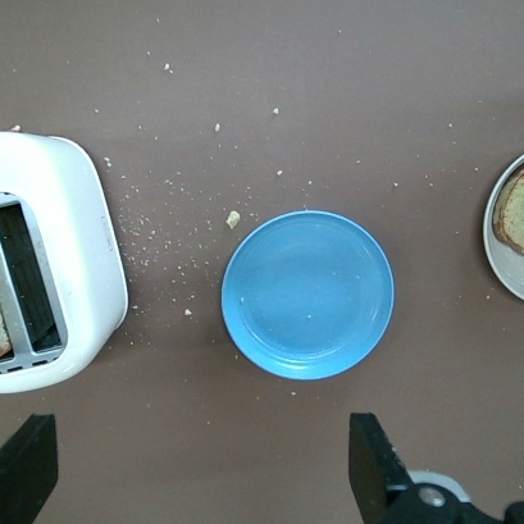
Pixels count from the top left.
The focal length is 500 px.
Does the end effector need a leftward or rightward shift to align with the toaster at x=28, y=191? left
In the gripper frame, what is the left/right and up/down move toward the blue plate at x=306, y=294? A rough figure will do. right: 9 cm, then down: 4 cm
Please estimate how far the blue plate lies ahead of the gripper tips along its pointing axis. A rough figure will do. 42 cm
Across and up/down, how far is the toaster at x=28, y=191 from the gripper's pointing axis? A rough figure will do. left: 16 cm, then up: 8 cm
